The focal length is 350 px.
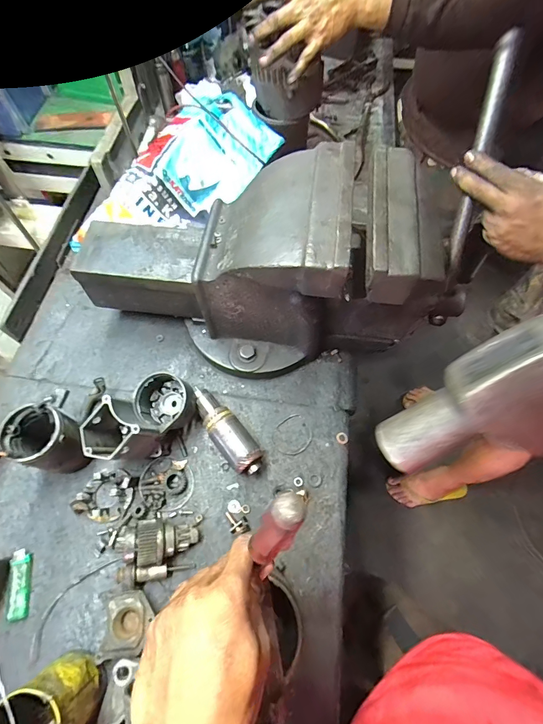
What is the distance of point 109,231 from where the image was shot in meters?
0.53

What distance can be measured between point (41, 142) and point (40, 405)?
918mm

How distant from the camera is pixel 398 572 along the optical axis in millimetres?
1568

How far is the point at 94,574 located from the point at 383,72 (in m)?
1.28

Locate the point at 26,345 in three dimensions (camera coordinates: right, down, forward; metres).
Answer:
(-0.433, -0.028, 0.612)

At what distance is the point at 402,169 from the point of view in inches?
15.95

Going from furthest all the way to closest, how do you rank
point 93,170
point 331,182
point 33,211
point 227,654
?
1. point 33,211
2. point 93,170
3. point 331,182
4. point 227,654

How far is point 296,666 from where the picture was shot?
17.13 inches

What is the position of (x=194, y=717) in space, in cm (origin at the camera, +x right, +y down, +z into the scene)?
(-4.5, 20.9, 20.3)

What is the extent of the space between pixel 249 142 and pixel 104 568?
0.74 meters

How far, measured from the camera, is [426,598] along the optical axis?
151.2 cm

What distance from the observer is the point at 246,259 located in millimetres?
391

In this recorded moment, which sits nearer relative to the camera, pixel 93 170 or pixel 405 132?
pixel 93 170

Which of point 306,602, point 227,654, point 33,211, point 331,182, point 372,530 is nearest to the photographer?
point 227,654

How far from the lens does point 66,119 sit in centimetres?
97.1

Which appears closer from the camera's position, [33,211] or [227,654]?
[227,654]

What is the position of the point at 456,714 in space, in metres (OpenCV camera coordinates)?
(0.180, 0.342, 0.335)

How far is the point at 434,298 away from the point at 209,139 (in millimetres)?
512

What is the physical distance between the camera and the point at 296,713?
1.376 ft

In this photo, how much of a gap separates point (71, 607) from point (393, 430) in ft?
1.69

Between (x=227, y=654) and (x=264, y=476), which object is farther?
(x=264, y=476)

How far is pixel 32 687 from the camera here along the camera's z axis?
333mm

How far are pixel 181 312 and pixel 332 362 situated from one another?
26.8 cm
